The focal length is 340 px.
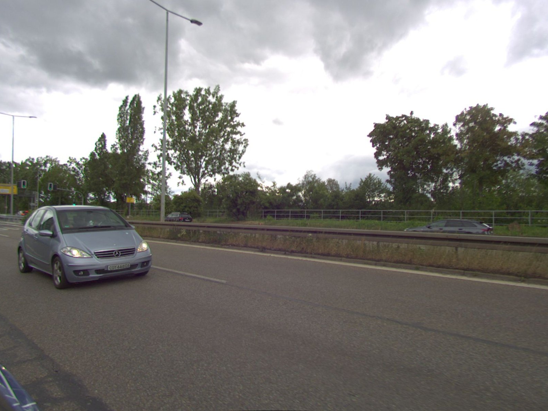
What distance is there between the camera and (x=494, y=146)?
29.7 m

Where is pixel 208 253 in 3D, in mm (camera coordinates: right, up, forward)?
(-2052, -1462, 10656)

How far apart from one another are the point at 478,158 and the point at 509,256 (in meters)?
24.3

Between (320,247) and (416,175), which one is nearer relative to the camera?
(320,247)

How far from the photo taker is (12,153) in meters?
36.4

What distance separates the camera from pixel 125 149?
56534 mm

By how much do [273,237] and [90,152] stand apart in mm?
63877

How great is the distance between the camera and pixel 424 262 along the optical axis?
817cm

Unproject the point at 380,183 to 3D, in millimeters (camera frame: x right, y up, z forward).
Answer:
(12456, 2546, 40308)

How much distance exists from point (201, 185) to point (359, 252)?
5676 cm

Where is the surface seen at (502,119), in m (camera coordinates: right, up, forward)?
(18.73, 6.83, 28.11)

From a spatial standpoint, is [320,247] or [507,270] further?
[320,247]

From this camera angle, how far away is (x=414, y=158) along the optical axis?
30255mm

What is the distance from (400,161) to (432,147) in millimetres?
2954

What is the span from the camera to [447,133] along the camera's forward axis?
118 ft

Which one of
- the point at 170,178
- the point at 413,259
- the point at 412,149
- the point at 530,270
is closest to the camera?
the point at 530,270

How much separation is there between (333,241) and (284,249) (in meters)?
1.56

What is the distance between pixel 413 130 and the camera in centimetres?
3187

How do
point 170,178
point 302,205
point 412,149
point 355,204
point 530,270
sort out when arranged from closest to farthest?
point 530,270 → point 412,149 → point 355,204 → point 302,205 → point 170,178

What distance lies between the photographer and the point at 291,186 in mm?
41319

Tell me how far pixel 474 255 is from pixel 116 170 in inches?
2308

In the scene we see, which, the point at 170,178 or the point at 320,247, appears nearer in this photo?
the point at 320,247

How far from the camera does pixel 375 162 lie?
120 feet
